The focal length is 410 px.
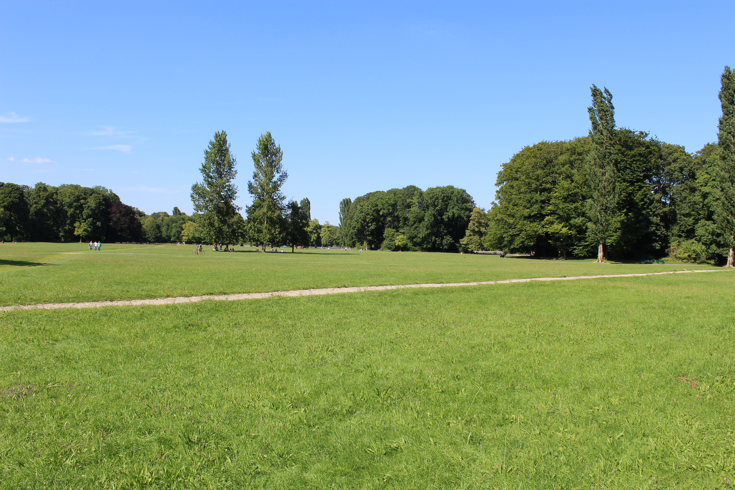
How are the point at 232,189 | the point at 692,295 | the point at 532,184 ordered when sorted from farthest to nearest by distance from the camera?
the point at 232,189 > the point at 532,184 > the point at 692,295

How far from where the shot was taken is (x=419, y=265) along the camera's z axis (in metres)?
35.2

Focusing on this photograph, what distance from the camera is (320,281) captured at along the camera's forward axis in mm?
19016

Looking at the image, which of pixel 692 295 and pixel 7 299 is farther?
pixel 692 295

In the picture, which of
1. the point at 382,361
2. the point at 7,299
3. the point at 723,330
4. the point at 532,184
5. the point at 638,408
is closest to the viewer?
the point at 638,408

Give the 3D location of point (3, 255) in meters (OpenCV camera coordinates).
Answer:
(-32.71, 0.96, 36.47)

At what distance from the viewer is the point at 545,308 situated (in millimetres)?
12633

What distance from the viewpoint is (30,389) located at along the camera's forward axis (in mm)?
5527

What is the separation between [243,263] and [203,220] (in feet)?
129

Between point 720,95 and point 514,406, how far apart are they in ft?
159

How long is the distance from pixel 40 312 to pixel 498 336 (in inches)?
437

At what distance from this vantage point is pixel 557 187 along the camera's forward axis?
5753 centimetres

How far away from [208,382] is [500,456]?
164 inches

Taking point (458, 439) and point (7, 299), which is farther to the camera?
point (7, 299)

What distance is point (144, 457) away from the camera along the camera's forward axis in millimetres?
4059

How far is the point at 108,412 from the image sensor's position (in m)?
4.93

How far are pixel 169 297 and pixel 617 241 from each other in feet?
178

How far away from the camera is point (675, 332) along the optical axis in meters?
9.56

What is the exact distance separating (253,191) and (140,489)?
70034mm

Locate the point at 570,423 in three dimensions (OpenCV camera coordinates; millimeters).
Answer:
(2392, 2114, 4793)

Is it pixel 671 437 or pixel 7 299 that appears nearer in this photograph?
pixel 671 437

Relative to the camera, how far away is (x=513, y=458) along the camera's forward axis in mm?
4051

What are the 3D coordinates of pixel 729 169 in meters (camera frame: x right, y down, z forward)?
(33.79, -7.10, 37.91)
